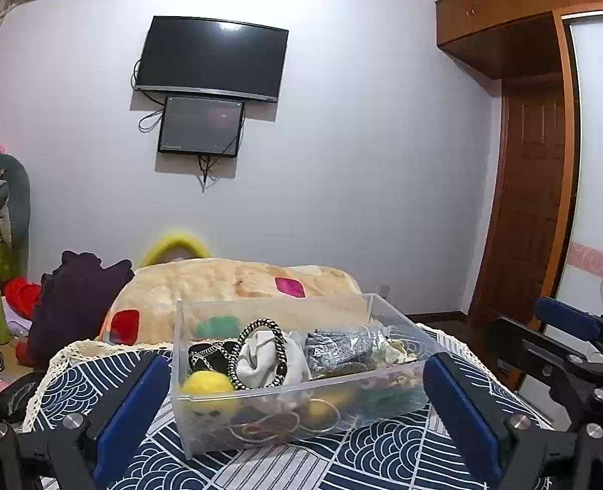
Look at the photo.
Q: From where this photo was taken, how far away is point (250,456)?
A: 0.21 meters.
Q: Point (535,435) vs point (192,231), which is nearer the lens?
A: Point (535,435).
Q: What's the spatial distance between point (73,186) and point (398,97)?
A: 1.90 meters.
